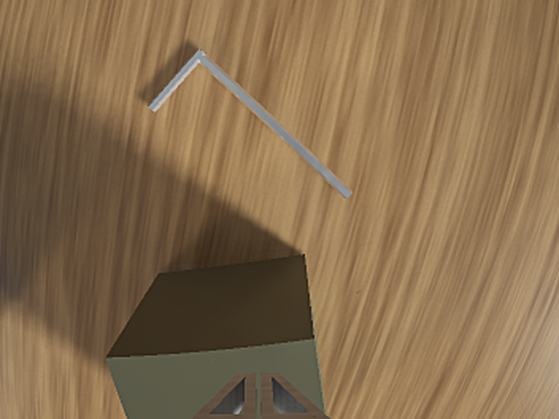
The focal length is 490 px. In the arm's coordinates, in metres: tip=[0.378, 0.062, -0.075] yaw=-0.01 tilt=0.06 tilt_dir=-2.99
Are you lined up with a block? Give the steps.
Block: at (215, 345)
Spot straight below the gripper: (260, 361)
Gap right in the picture: about -0.010 m
Gap up in the picture: about 0.003 m
Picture right, in the arm's axes = (cos(yaw), sin(yaw)) = (cos(-0.01), sin(-0.01)) = (1.000, -0.010)
Picture up, in the arm's axes = (-sin(yaw), cos(yaw)) = (0.010, 1.000)
Move = gap right * picture right + gap up * picture up = -0.010 * (1.000, -0.010) + 0.003 * (0.010, 1.000) = (-0.010, 0.003) m
New position = tip + move = (0.378, 0.062) + (-0.010, 0.003) = (0.368, 0.065) m
Distance to move = sqrt((-0.010)^2 + 0.003^2) = 0.010 m
Lined up (within 0.02 m)? 0.010 < 0.02, so yes
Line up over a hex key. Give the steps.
Hex key: at (254, 108)
Spot straight below the gripper: (260, 361)
Gap right in the picture: about -0.003 m
Gap up in the picture: about 0.053 m
Picture right, in the arm's axes = (cos(yaw), sin(yaw)) = (cos(-0.01), sin(-0.01)) = (1.000, -0.010)
Picture up, in the arm's axes = (-sin(yaw), cos(yaw)) = (0.010, 1.000)
Move = gap right * picture right + gap up * picture up = -0.003 * (1.000, -0.010) + 0.053 * (0.010, 1.000) = (-0.002, 0.053) m
New position = tip + move = (0.378, 0.062) + (-0.002, 0.053) = (0.376, 0.115) m
Distance to move = sqrt((-0.002)^2 + 0.053^2) = 0.053 m
Lined up already (within 0.02 m)? 0.053 >= 0.02, so no
